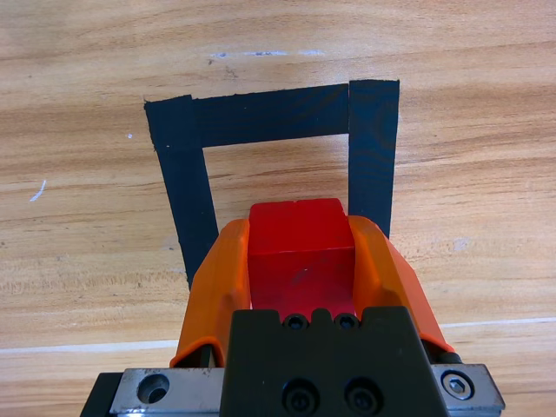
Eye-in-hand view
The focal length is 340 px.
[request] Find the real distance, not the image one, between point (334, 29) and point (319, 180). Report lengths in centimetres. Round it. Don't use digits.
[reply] Six centimetres.
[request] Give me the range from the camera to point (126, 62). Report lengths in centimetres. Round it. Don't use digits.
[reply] Thirteen centimetres.
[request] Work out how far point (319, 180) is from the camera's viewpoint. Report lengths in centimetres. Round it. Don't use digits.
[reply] Fifteen centimetres.
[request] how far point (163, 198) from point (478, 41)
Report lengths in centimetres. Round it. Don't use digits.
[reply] Fourteen centimetres.
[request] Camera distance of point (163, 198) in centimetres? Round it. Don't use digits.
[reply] Sixteen centimetres.
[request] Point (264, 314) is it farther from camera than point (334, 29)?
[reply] No.
